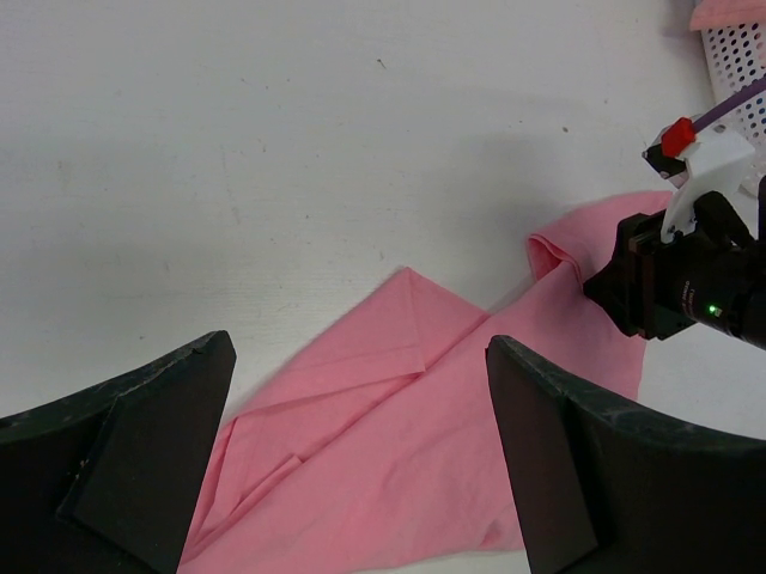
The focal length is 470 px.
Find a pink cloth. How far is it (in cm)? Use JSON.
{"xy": [363, 463], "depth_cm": 35.1}
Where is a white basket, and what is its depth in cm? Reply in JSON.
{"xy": [735, 50], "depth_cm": 53.3}
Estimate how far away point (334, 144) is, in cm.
39.5
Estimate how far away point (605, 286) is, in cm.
41.0
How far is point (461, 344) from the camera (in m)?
0.399
